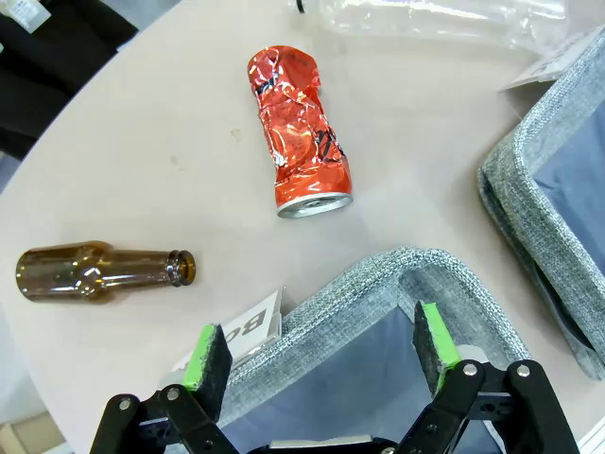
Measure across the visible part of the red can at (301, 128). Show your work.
Actual span ≈ 4.3 cm
Opposite edges: (265, 136), (327, 123)
Span in the image = √((327 - 265)² + (136 - 123)²) = 63 px
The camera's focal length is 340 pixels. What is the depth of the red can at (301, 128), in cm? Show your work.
Distance = focal length · actual span / span in the image = 340 · 4.3 / 63 = 23.2 cm
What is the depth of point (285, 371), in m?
0.240
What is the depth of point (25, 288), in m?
0.240
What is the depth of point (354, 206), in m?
0.249
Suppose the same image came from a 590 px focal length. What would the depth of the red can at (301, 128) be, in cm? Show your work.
Distance = focal length · actual span / span in the image = 590 · 4.3 / 63 = 40.3 cm
